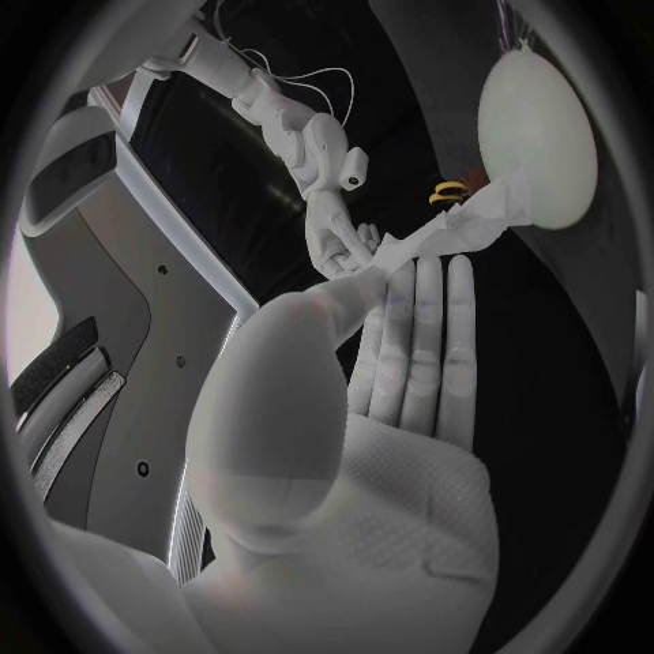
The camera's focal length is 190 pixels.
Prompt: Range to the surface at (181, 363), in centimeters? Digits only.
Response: 85.9

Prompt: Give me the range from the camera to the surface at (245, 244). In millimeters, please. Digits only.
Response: 1099

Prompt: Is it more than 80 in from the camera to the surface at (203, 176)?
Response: No.

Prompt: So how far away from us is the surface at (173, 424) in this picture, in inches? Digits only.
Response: 29.7

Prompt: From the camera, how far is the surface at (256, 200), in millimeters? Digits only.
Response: 940

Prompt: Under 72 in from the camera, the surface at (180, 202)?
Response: Yes.

